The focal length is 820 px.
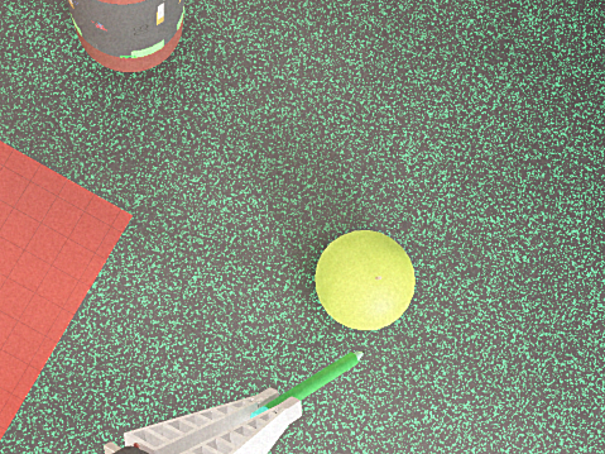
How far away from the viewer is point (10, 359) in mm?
623

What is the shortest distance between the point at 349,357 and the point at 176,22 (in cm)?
28.1

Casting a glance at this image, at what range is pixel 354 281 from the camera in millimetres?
605

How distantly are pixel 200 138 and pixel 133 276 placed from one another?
4.84 inches

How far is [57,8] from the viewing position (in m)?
0.654

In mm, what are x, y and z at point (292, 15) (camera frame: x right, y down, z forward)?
(-8, -179, 687)

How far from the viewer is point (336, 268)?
0.612 m

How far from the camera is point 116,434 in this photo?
632mm

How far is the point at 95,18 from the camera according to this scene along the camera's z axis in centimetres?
54.1

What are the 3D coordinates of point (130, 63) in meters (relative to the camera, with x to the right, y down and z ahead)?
(-0.135, -0.128, 0.636)

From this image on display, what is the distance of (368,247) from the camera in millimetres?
613

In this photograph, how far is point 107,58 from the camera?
2.066ft

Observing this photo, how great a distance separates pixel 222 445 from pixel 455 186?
306mm

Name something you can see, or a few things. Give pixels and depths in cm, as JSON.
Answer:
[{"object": "pen", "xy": [315, 381], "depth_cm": 59.2}]
